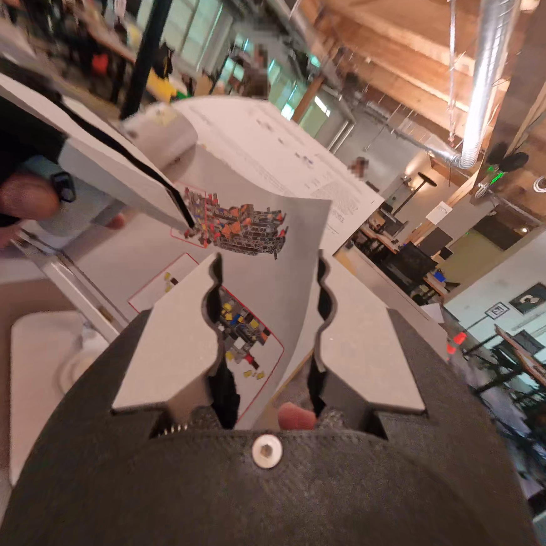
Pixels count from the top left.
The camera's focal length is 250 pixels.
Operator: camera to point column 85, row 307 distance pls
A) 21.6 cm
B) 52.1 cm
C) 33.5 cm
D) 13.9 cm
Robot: A) 21.6 cm
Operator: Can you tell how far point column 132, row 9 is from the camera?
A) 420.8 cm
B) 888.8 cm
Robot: A) 420.8 cm
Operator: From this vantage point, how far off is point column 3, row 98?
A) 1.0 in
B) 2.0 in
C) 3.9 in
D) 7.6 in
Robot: C) 3.9 in
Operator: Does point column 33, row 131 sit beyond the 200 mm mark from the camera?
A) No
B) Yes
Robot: A) No
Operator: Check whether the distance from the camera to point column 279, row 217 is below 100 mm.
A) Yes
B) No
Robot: B) No
